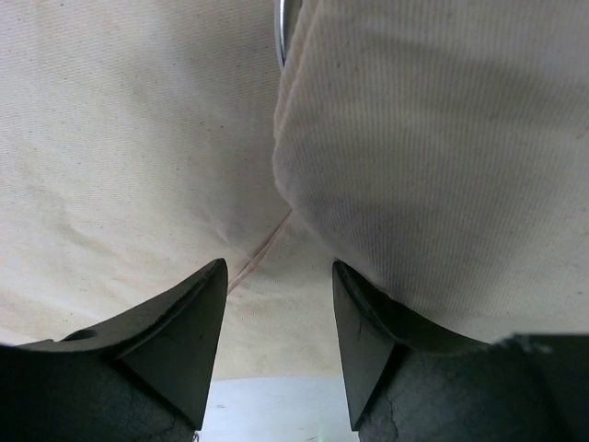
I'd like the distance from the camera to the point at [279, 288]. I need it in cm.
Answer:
17.1 centimetres
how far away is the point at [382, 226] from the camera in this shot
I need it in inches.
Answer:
4.7 inches
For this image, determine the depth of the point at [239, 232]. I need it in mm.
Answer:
150 millimetres
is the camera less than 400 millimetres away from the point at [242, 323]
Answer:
yes
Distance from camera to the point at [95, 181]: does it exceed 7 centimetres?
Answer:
yes
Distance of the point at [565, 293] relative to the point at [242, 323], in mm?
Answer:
145 millimetres
